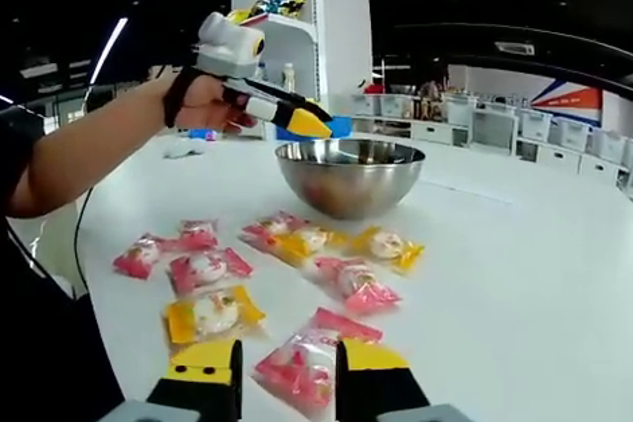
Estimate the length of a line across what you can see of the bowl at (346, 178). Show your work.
True span ≈ 15.9 cm
Opposite edges: (285, 178), (417, 178)
Apparent span = 417 - 285 = 132 px
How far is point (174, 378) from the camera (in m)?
0.076
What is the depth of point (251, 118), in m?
0.368
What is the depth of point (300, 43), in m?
1.202
